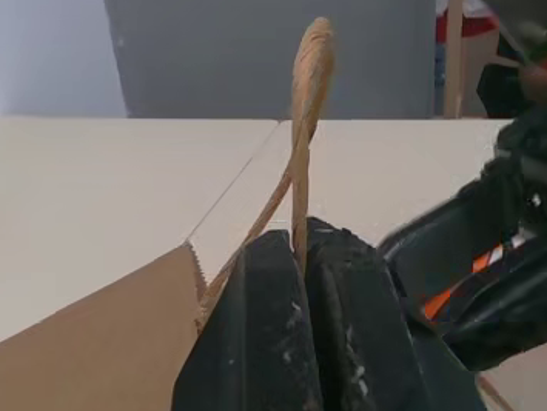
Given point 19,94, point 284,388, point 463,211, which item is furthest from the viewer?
point 19,94

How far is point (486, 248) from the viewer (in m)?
0.18

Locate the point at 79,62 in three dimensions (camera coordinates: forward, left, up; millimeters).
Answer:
(923, 299, 221)

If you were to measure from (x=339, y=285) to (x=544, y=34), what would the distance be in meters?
0.11

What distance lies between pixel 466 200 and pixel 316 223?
0.347ft

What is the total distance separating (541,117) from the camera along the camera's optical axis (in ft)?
0.56

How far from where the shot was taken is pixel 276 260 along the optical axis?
7.7 centimetres

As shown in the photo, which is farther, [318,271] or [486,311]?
[486,311]

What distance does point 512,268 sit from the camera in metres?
0.16

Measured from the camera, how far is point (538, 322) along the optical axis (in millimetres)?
148

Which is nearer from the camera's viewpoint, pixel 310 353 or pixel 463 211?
pixel 310 353

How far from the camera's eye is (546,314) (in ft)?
0.49

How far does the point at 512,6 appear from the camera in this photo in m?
0.15

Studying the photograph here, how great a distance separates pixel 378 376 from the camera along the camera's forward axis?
6.0cm

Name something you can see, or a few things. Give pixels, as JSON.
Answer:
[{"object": "string handle", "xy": [310, 76]}]

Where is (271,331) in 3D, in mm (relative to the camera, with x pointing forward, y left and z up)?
(65, 0, -13)

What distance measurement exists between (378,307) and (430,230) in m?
0.12
